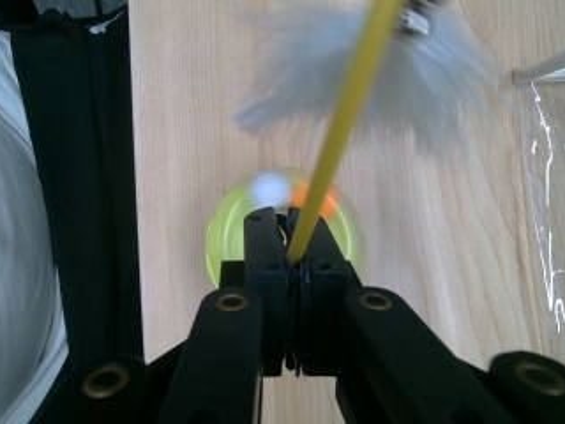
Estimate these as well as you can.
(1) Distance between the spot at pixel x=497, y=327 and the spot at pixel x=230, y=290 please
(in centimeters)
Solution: approximately 25.9 cm
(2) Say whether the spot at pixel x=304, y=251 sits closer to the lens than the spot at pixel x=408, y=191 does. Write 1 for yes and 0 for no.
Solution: 1
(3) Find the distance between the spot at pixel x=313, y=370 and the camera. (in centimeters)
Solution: approximately 8.4 cm
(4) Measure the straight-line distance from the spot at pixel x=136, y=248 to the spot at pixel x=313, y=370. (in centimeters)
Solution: approximately 24.3 cm
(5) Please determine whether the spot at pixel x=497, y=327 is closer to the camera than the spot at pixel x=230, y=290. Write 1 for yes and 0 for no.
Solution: 0
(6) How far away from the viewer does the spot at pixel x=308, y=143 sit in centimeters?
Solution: approximately 26.1 cm
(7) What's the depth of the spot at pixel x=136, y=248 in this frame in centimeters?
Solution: approximately 29.4 cm
